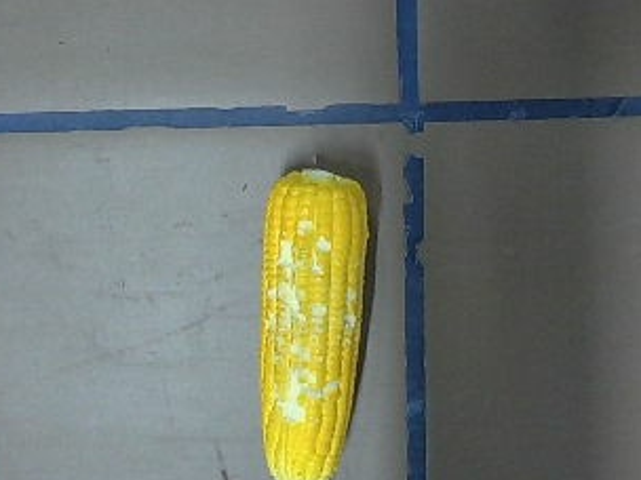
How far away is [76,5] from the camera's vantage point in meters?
0.468

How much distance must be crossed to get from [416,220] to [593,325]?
106mm

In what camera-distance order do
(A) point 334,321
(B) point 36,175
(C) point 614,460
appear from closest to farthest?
(A) point 334,321, (B) point 36,175, (C) point 614,460

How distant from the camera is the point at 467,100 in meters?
0.476

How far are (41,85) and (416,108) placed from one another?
0.186 meters

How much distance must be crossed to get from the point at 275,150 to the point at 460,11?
0.114 m

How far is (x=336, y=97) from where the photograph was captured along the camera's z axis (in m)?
0.477

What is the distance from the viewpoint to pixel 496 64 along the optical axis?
47.1cm

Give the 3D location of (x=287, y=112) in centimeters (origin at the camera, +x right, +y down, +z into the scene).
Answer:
(-1.6, -6.3, 47.9)

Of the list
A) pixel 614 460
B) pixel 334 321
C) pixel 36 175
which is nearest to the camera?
pixel 334 321

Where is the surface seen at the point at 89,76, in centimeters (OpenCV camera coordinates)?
(-11.4, -8.1, 47.6)

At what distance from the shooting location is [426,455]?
521mm

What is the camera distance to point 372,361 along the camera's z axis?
0.509m

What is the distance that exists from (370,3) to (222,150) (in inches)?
4.05

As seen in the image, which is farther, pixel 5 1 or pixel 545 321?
pixel 545 321

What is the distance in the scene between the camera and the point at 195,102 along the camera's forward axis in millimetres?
478

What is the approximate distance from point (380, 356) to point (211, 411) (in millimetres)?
93

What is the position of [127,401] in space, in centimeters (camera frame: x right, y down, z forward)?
(-10.0, 8.3, 51.6)

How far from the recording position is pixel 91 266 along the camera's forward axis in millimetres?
499

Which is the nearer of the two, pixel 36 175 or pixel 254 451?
pixel 36 175

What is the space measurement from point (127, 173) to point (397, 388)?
17.7 cm

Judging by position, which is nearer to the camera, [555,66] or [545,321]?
[555,66]

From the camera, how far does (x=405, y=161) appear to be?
0.484m
